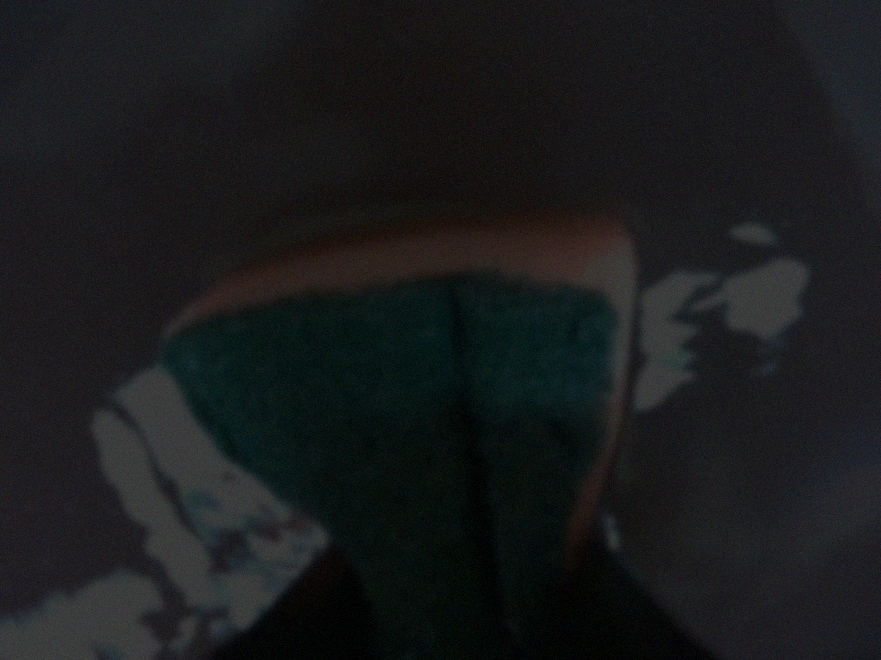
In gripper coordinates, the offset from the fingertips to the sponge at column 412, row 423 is 0.2 inches to the left, 1.4 inches up and 0.7 inches back.
